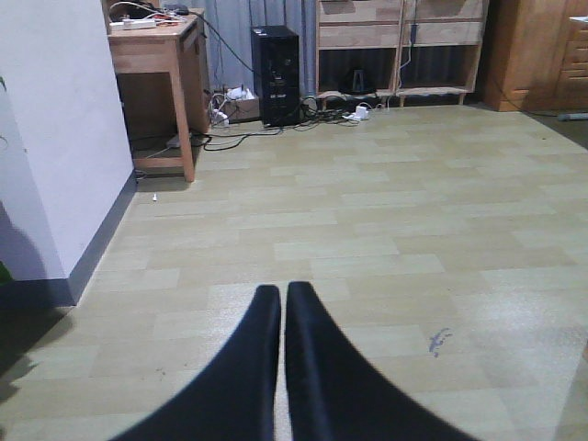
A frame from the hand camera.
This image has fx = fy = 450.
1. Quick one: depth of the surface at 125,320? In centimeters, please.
145.4 cm
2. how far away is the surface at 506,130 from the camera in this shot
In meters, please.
2.940 m
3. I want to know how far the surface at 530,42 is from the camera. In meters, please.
3.072 m
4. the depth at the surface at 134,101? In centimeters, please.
294.9 cm
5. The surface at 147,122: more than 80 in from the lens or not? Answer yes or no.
yes
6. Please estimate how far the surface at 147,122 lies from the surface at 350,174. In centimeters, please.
144.8 cm
